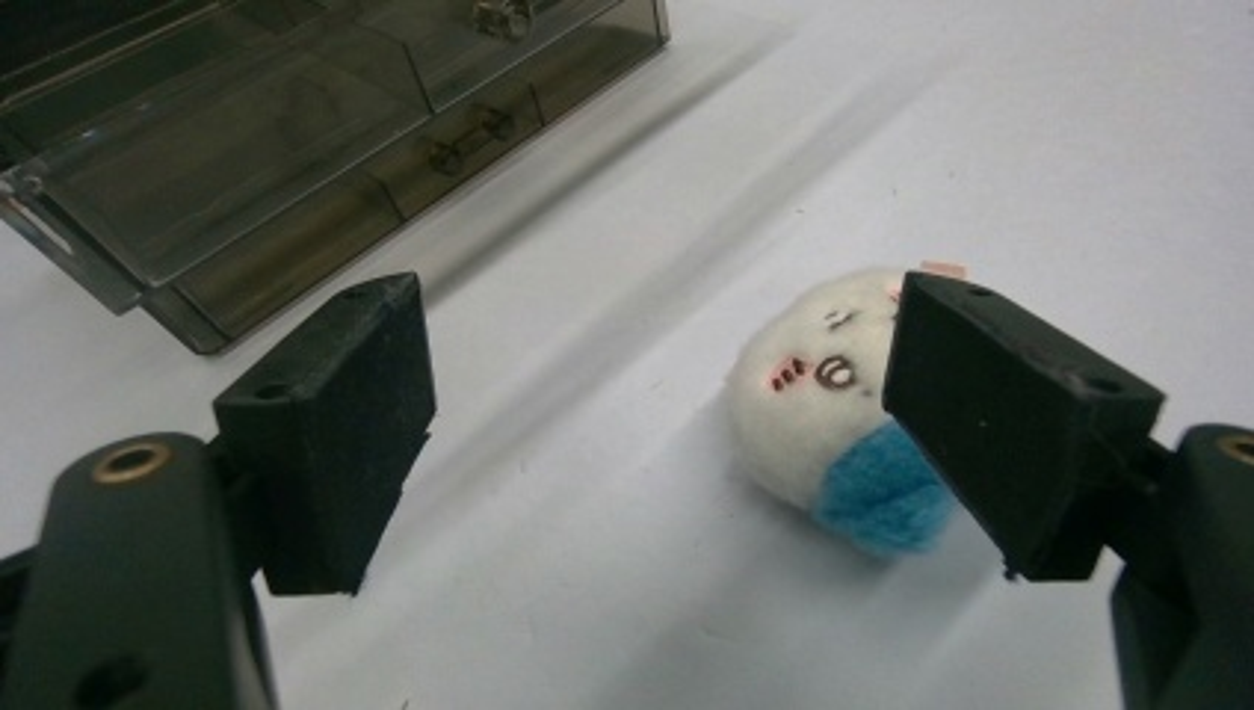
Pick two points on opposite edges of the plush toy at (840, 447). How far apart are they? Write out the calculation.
Actual span ≈ 5.6 cm
Endpoints: (806, 293), (862, 547)
Span in the image = √((862 - 806)² + (547 - 293)²) = 260 px
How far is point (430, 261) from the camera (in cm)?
22.6
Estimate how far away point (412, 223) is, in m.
0.24
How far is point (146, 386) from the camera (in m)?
0.21
